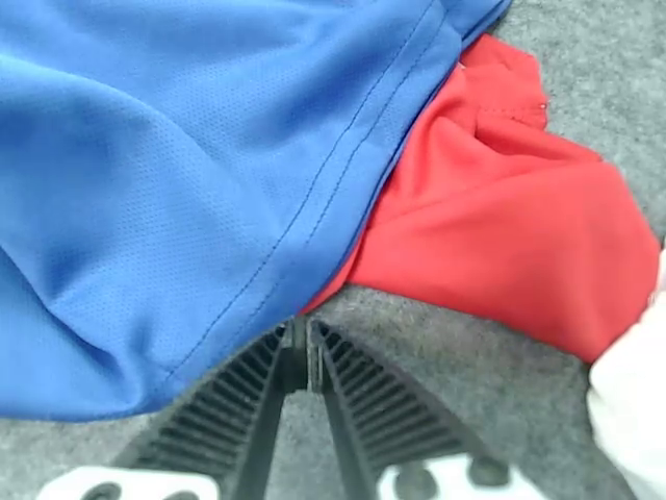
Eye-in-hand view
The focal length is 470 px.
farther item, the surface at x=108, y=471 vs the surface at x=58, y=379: surface at x=58, y=379
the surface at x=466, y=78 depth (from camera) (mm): 164
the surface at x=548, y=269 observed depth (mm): 139
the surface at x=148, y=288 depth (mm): 135
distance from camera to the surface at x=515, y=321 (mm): 143
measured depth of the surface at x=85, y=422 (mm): 127
